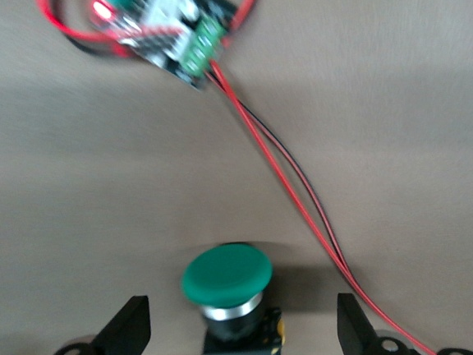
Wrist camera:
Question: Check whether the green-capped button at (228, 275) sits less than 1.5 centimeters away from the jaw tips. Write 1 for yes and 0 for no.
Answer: 0

